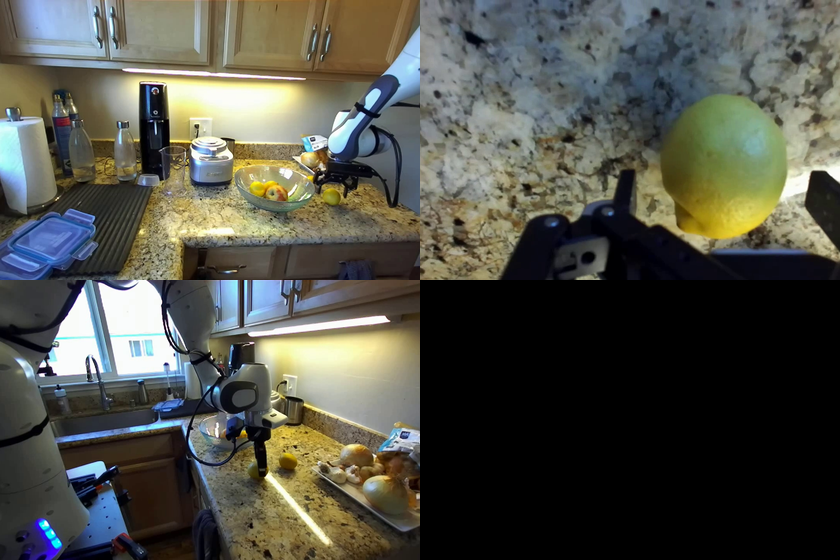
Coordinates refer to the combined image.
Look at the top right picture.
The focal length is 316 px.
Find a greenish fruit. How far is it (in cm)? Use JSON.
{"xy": [724, 161], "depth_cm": 13.0}
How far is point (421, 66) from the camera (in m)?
0.172
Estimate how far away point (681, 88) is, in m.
0.173
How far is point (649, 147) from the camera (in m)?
0.189
